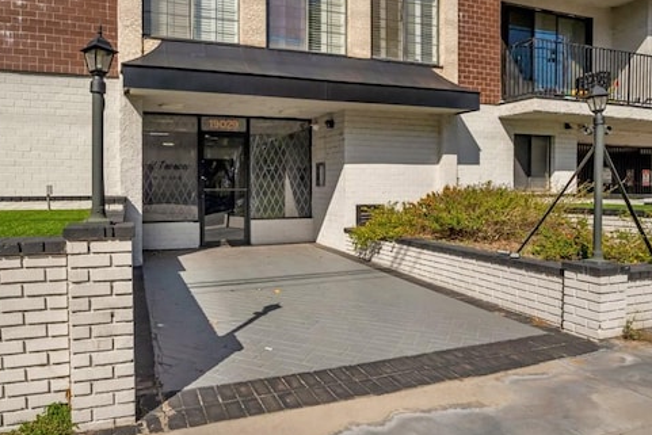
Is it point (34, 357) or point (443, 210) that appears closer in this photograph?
point (34, 357)

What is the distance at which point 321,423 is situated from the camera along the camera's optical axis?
3.13 m

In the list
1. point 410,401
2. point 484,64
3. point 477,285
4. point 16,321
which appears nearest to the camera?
point 16,321

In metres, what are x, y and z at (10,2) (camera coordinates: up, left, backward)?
(3.62, 5.31, -6.94)

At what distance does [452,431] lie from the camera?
3.12 metres

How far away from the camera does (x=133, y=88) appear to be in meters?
6.78

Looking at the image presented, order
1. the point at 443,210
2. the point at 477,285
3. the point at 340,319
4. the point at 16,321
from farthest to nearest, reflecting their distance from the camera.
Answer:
1. the point at 443,210
2. the point at 477,285
3. the point at 340,319
4. the point at 16,321

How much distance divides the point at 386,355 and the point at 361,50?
692 centimetres

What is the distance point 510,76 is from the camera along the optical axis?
37.1 feet

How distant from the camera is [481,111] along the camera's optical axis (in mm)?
10732

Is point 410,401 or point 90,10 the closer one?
point 410,401

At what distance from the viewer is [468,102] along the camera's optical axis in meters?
9.31

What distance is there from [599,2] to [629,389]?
12.2 metres

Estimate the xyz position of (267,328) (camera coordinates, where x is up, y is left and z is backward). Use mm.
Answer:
(-1215, 652, -4947)

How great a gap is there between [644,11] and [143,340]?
47.9 feet

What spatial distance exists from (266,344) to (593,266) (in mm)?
3450

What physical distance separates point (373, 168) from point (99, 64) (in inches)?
276

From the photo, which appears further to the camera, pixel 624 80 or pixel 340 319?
pixel 624 80

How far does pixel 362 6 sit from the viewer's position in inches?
367

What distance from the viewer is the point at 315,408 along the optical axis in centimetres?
331

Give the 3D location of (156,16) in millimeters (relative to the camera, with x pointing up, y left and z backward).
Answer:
(3717, 3140, -7908)

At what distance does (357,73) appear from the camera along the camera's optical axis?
8.68 m

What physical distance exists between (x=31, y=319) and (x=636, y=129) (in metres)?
15.0
